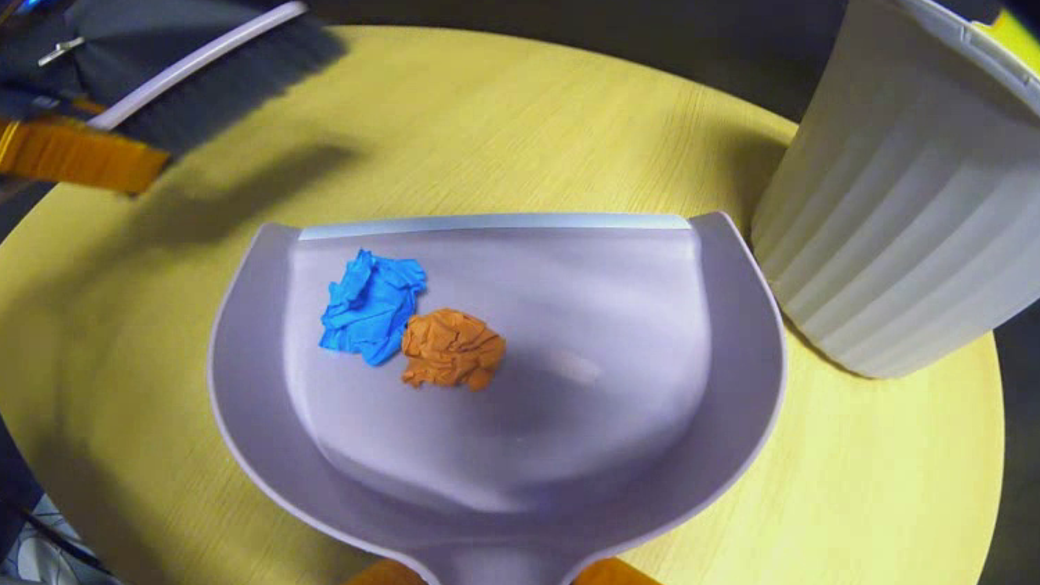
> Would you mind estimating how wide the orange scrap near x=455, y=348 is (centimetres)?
The breadth of the orange scrap near x=455, y=348 is about 4.1 centimetres.
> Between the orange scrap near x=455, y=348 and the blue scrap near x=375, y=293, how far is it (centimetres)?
The distance from the blue scrap near x=375, y=293 to the orange scrap near x=455, y=348 is 4.3 centimetres.
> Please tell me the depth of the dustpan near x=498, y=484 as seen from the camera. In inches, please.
From the viewpoint of this photo, the dustpan near x=498, y=484 is 6.1 inches away.
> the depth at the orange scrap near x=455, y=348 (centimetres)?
Measured from the camera, the orange scrap near x=455, y=348 is 17.6 centimetres away.
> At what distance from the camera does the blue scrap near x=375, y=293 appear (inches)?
The blue scrap near x=375, y=293 has a depth from the camera of 7.1 inches.
